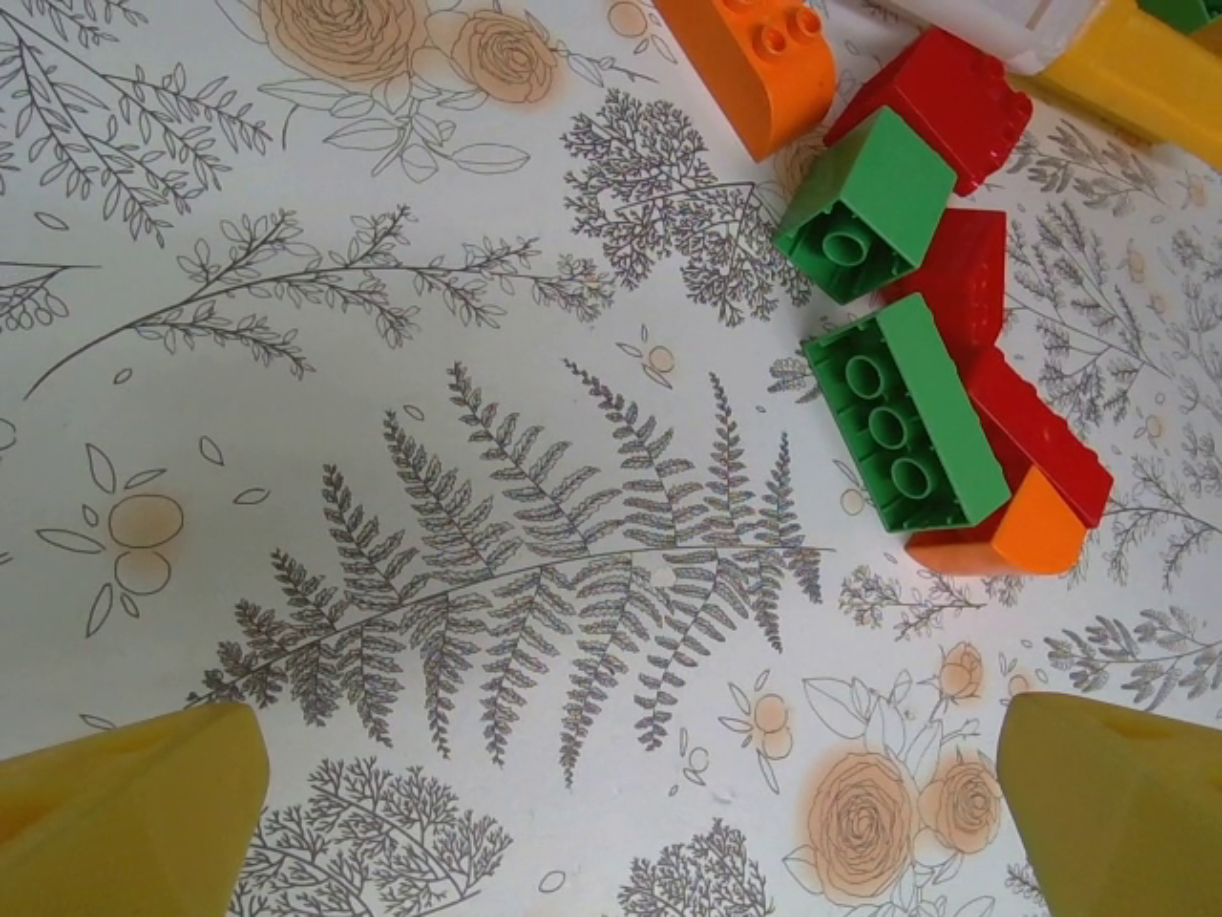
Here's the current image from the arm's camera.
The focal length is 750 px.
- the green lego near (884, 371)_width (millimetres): 36
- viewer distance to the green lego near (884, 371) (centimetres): 20.5
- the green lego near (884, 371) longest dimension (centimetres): 6.3
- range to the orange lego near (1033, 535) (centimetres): 20.8
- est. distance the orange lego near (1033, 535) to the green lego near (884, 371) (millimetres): 63
